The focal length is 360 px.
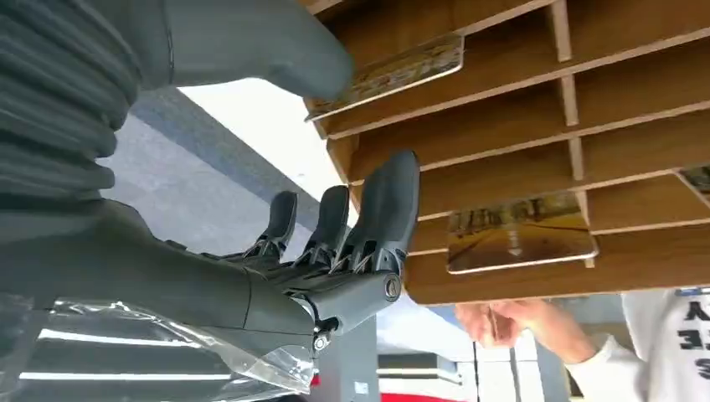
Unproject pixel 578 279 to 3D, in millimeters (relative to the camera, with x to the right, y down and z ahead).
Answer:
(111, 38, 179)

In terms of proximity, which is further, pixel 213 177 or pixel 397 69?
pixel 213 177

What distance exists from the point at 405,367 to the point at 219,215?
383.3 centimetres

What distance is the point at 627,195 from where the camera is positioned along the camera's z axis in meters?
0.163

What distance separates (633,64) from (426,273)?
0.468 feet

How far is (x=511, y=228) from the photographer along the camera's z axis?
0.499 ft

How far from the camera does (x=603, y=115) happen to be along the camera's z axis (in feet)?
0.450

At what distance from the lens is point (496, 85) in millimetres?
137

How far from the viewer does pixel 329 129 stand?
0.167 metres

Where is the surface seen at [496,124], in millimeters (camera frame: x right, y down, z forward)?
(61, -35, 158)

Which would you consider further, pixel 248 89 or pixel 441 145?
pixel 248 89

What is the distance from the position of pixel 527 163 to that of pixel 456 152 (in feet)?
0.122

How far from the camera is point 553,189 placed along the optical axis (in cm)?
15.4

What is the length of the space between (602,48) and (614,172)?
5.1cm

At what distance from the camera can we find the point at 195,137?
1.461 m

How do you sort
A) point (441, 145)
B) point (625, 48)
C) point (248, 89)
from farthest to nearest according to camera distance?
point (248, 89) → point (441, 145) → point (625, 48)

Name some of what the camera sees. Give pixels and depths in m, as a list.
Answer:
- wooden card rack [536, 110]: 0.152 m

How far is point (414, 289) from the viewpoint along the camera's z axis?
8.61 inches
